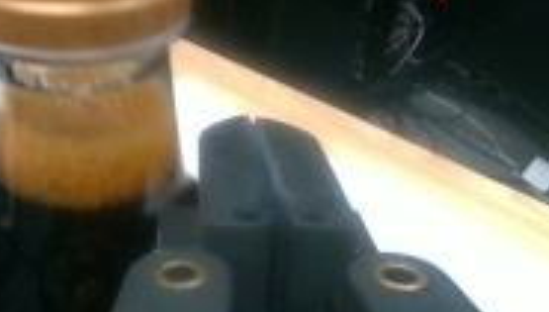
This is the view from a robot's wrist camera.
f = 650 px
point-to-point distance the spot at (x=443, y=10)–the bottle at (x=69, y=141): 1.906 m.
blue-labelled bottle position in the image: Not in view.
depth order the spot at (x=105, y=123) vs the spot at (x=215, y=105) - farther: The spot at (x=215, y=105).
